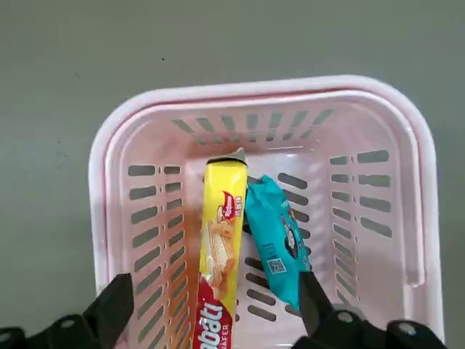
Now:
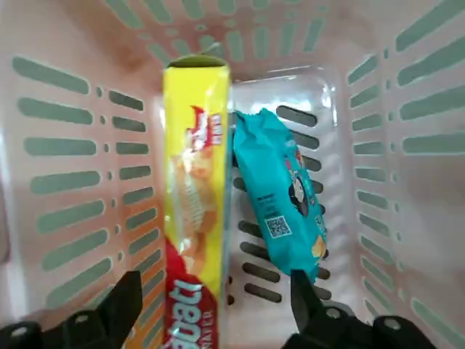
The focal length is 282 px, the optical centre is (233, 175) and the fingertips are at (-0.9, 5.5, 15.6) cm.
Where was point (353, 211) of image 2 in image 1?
[331, 254]
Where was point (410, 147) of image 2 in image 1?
[364, 224]
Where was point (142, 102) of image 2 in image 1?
[179, 167]
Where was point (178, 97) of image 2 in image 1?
[214, 184]
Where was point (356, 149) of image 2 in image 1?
[334, 211]
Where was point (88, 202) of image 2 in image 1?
[153, 248]
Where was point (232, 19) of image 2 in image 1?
[254, 132]
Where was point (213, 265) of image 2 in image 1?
[231, 294]
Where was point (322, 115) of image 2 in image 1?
[311, 182]
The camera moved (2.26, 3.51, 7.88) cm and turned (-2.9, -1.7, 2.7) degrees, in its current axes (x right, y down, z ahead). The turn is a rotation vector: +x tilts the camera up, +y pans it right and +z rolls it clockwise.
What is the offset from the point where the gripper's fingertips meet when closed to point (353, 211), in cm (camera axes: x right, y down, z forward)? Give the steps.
In image 1: (331, 254)
Lens distortion: small
Without the rotation = (331, 254) rotated by (2.9, 1.7, -2.7) degrees = (342, 235)
Disparity in y = 235 - 211 = 24 px
Pixels from centre = 235 - 175 = 60 px
Depth = (focal length * move down - pixels from centre * move ahead) / disparity = (282 * 3.51 - 60 * 7.88) / 24 = (989.82 - 472.8) / 24 = 517.02 / 24 = 21.5 cm
Right of the camera = (x - centre x) * depth / focal length = (353 - 233) * 21.5 / 282 = 9.1 cm
Down from the camera = (y - centre y) * depth / focal length = (211 - 175) * 21.5 / 282 = 2.7 cm
From the fingertips = (right, down, depth) - fingertips = (9.1, 2.7, 21.5) - (-0.9, 5.5, 15.6) = (10.0, -2.8, 5.9) cm
If I closed now, would that point be between the fingertips? no
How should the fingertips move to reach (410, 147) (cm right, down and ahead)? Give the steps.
In image 1: (364, 224)
Lens distortion: small
Without the rotation = (364, 224) rotated by (2.9, 1.7, -2.7) degrees = (375, 204)
Disparity in y = 204 - 147 = 57 px
Pixels from centre = 204 - 175 = 29 px
Depth = (focal length * move down - pixels from centre * move ahead) / disparity = (282 * 3.51 - 29 * 7.88) / 57 = (989.82 - 228.52) / 57 = 761.3 / 57 = 13.4 cm
Right of the camera = (x - centre x) * depth / focal length = (410 - 233) * 13.4 / 282 = 8.4 cm
Down from the camera = (y - centre y) * depth / focal length = (147 - 175) * 13.4 / 282 = -1.3 cm
From the fingertips = (right, down, depth) - fingertips = (8.4, -1.3, 13.4) - (-0.9, 5.5, 15.6) = (9.3, -6.8, -2.2) cm
If I closed now, would that point be between the fingertips? no
